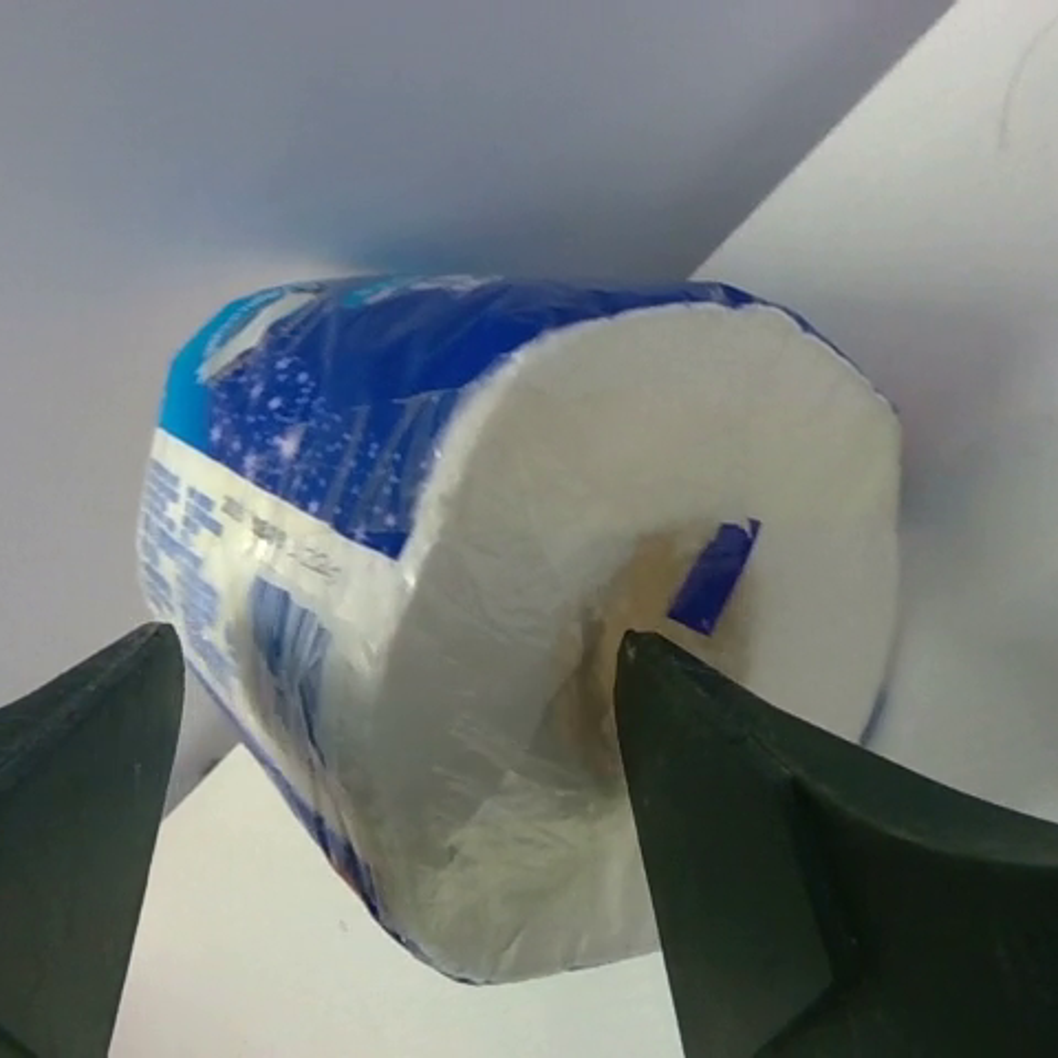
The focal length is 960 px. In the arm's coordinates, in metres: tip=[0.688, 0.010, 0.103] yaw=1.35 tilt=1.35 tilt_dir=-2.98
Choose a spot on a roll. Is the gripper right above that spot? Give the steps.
Roll: at (483, 472)
Going straight down, the gripper lands at: (396, 644)
Offset right in the image ≈ 0.043 m
Offset up in the image ≈ 0.014 m
Image right, in the arm's axes = (cos(yaw), sin(yaw)) = (cos(1.35), sin(1.35)) = (0.219, 0.976)
Image up, in the arm's axes = (-sin(yaw), cos(yaw)) = (-0.976, 0.219)
Move = offset right × image right + offset up × image up = 0.043 × (0.219, 0.976) + 0.014 × (-0.976, 0.219) = (-0.004, 0.045) m
Target = tip + move = (0.688, 0.010) + (-0.004, 0.045) = (0.684, 0.055) m
Distance to move = √((-0.004)² + 0.045²) = 0.045 m
Lined up (within 0.02 m)? 0.045 ≥ 0.02, so no
